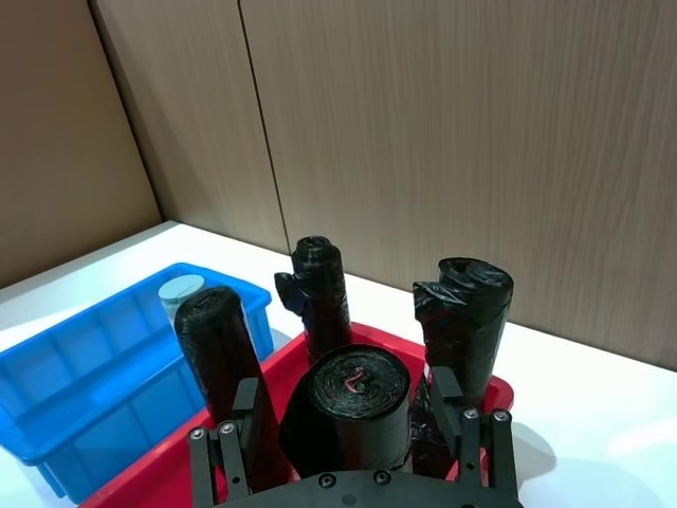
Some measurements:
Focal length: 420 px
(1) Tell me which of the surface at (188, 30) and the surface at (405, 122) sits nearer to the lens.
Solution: the surface at (405, 122)
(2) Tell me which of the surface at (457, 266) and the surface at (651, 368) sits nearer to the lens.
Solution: the surface at (457, 266)
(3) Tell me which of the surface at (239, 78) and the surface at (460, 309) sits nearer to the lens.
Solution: the surface at (460, 309)
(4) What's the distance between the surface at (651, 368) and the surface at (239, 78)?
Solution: 0.583 metres
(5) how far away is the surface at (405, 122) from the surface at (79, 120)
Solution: 0.646 metres
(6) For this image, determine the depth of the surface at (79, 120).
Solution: 0.764 metres
